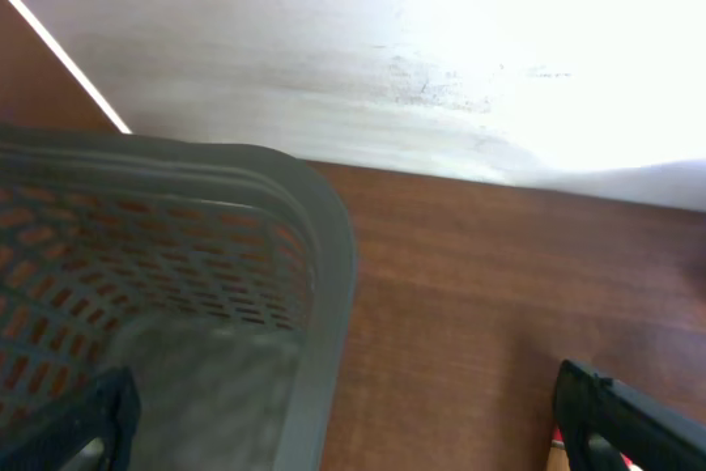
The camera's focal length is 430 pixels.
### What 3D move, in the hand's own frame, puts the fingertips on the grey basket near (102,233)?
left by 18.1 centimeters; down by 6.3 centimeters; forward by 20.9 centimeters

